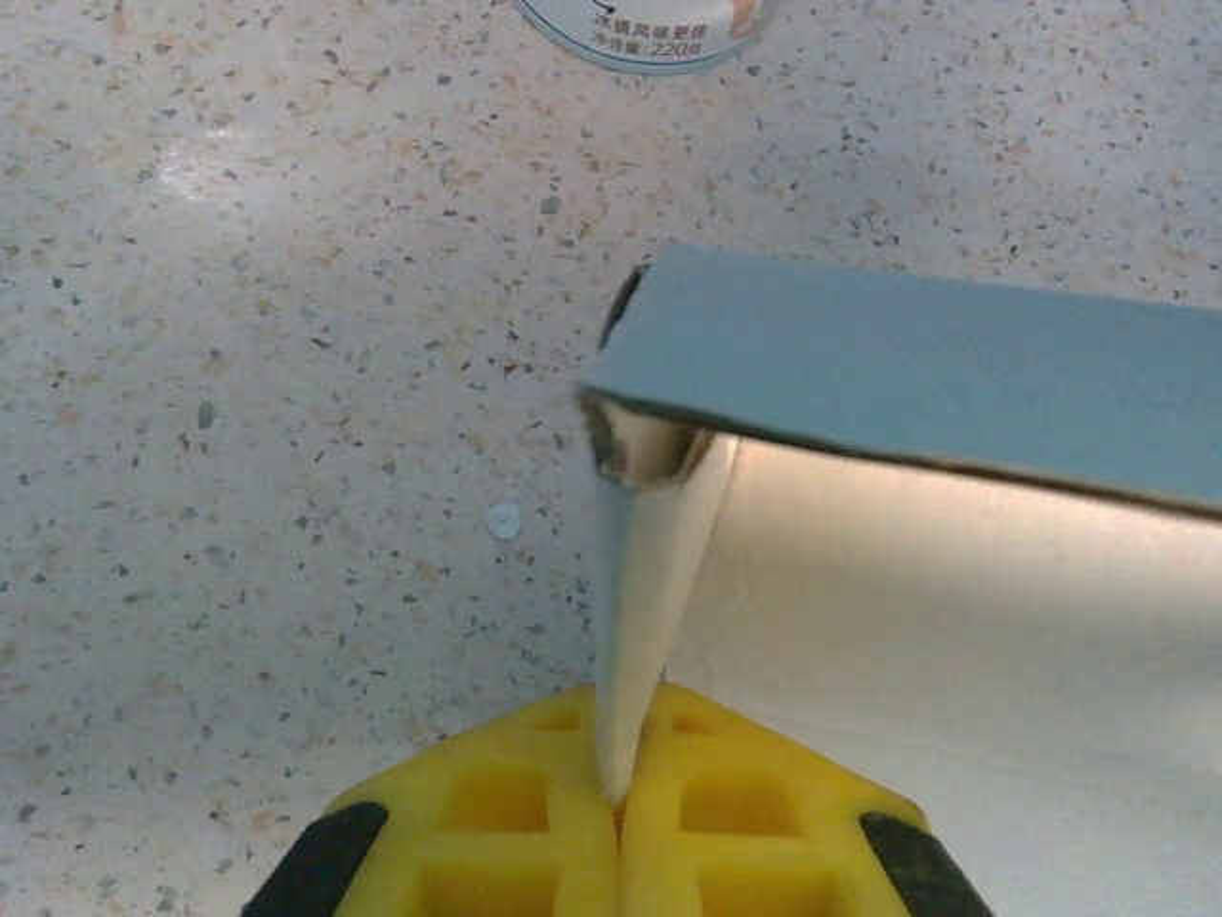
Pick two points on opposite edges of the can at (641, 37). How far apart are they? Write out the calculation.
Physical span ≈ 4.9 cm
Endpoints: (550, 37), (757, 37)
Span in the image = 757 − 550 = 207 px
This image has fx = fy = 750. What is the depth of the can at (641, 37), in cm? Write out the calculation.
Distance from the camera = focal length × physical span ÷ span in the image = 750 × 4.9 ÷ 207 = 17.8 cm
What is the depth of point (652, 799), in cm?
6.5
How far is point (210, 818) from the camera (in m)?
0.136
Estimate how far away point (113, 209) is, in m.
0.155
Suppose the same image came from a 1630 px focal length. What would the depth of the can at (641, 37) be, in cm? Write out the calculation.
Distance from the camera = focal length × physical span ÷ span in the image = 1630 × 4.9 ÷ 207 = 38.6 cm
